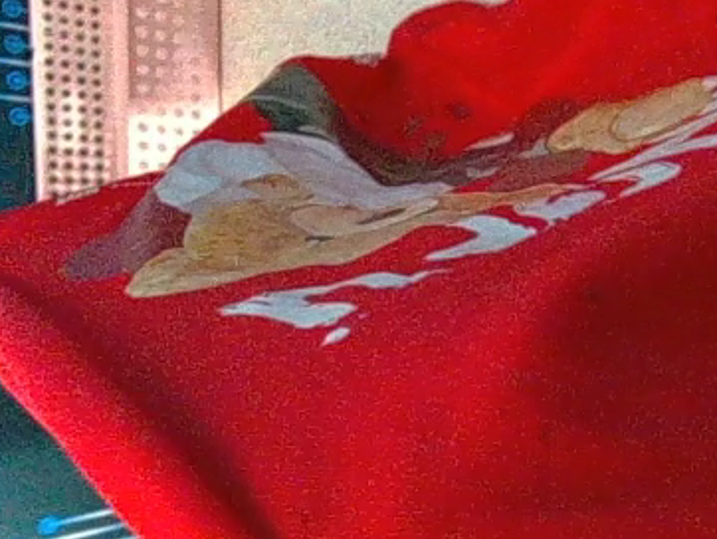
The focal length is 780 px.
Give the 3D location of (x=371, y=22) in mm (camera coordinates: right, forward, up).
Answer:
(10, 524, 162)

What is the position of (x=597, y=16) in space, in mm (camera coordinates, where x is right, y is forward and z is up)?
(109, 352, 116)

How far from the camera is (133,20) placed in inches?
25.64

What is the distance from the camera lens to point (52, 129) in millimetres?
840

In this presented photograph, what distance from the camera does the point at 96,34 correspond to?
0.86 metres

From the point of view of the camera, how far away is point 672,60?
0.30 m

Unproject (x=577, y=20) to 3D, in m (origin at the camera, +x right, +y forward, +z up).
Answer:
(0.103, 0.360, 0.116)

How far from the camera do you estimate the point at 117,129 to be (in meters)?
0.88

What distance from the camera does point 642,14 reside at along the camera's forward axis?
1.087 feet

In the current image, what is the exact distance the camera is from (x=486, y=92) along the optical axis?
396mm

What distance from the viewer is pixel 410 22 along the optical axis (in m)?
0.45

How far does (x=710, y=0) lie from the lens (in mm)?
302
